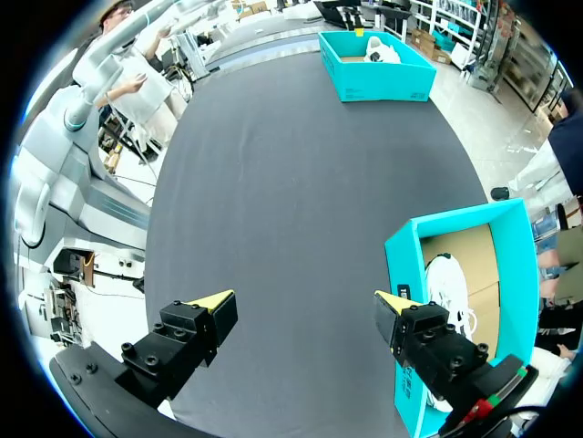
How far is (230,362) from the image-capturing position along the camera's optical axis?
1.037 feet

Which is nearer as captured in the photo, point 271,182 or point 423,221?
point 423,221

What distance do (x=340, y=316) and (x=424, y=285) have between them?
0.179 m

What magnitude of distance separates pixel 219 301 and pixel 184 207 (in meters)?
0.472

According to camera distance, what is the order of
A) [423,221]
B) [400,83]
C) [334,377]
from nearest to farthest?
[423,221] → [334,377] → [400,83]

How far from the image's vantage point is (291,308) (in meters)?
0.338

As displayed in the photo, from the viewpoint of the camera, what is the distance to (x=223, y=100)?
58.8 cm

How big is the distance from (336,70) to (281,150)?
0.960ft

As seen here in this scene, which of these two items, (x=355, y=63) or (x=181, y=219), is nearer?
(x=355, y=63)

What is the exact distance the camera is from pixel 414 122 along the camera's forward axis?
421 mm

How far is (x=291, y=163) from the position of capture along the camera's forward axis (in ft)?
1.415

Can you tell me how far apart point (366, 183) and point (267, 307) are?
0.324m

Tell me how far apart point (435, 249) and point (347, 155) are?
0.283 m

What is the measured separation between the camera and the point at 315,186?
0.404 m

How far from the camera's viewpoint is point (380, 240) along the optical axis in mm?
349

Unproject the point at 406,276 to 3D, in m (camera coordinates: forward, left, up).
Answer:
(0.242, -0.145, -0.075)

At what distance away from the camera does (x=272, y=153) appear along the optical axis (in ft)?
1.477

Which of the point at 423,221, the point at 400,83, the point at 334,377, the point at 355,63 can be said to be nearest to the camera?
the point at 423,221

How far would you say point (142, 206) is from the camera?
685 mm

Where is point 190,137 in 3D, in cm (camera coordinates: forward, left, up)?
(54.9, 41.5, 31.4)

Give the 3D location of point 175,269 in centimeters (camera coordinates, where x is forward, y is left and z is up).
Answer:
(40.2, 33.7, -11.6)

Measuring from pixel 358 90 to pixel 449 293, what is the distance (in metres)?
0.534
